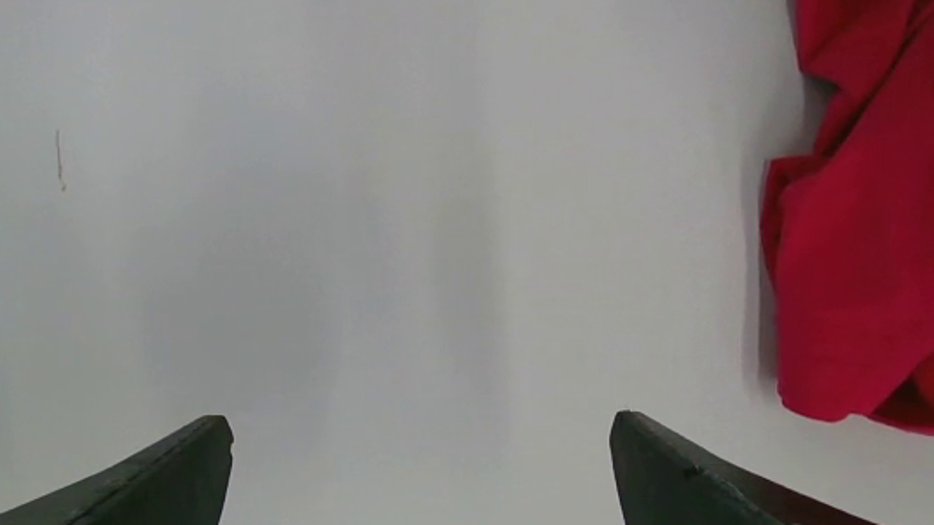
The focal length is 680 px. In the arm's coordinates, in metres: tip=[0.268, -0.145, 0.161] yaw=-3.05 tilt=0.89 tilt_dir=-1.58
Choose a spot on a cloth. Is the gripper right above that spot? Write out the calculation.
Cloth: pixel (872, 215)
Going straight down, the gripper lands at: (381, 389)
Error right in the image: about 0.219 m
Error up in the image: about 0.074 m
Image right, in the arm's axes = (cos(yaw), sin(yaw)) = (cos(-3.05), sin(-3.05)) = (-0.996, -0.091)
Image up, in the arm's axes = (-sin(yaw), cos(yaw)) = (0.091, -0.996)
Move = error right * image right + error up * image up = 0.219 * (-0.996, -0.091) + 0.074 * (0.091, -0.996) = (-0.211, -0.094) m
Goal = tip + move = (0.268, -0.145) + (-0.211, -0.094) = (0.057, -0.239) m
Length of the move = sqrt((-0.211)^2 + (-0.094)^2) = 0.231 m
Lined up (within 0.02 m)? 0.231 >= 0.02, so no
